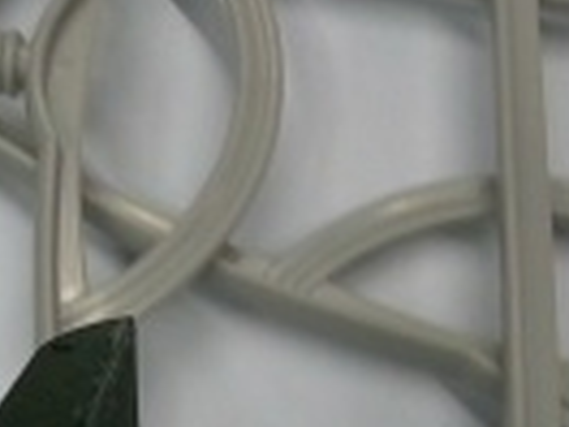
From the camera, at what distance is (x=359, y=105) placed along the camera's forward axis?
21.9 cm

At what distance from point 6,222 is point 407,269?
0.087 metres

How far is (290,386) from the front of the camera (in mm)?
187

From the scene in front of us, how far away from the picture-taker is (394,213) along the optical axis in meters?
0.197

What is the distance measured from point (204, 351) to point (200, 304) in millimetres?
11

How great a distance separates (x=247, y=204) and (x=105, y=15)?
0.206ft

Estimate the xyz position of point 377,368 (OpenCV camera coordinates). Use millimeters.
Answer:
(19, 32, 189)

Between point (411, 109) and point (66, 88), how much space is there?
0.255 ft

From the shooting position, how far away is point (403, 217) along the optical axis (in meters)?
0.197

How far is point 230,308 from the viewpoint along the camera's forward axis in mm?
194

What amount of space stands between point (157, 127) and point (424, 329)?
77mm

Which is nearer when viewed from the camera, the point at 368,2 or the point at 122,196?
the point at 122,196

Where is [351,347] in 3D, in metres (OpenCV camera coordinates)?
(0.014, 0.028, 0.191)

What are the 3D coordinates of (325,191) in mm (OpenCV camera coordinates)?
(9, -4, 209)

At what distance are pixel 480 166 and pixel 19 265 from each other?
0.339 feet

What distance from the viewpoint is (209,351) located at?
0.623ft

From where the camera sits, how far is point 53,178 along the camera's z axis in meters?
0.201

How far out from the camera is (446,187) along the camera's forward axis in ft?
0.658

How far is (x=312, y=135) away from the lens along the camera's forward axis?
21.5 cm
